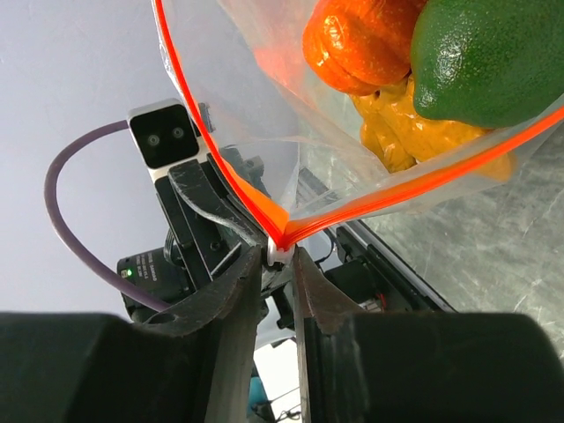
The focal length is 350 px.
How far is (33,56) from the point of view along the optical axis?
0.49 metres

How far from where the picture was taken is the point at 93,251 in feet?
2.13

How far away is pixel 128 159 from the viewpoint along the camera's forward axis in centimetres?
59.5

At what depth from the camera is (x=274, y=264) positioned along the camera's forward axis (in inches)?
5.97

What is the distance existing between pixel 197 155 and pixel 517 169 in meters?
0.23

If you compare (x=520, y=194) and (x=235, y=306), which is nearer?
(x=235, y=306)

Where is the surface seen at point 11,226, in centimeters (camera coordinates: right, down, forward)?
(-47.1, 2.8, 58.2)

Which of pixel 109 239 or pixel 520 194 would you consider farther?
pixel 109 239

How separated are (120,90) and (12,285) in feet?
1.37

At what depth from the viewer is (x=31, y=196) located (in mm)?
571

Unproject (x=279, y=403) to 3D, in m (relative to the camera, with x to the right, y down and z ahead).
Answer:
(-0.065, 1.389, 2.470)

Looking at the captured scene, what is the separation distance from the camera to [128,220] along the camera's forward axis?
645mm

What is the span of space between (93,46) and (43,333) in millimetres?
598

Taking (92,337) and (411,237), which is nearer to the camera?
(92,337)

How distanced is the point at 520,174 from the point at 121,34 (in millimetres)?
545

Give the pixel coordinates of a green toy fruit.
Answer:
(488, 61)

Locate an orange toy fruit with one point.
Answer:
(361, 45)

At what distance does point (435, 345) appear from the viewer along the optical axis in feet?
0.10

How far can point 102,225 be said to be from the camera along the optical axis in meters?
0.63

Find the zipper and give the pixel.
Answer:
[266, 214]
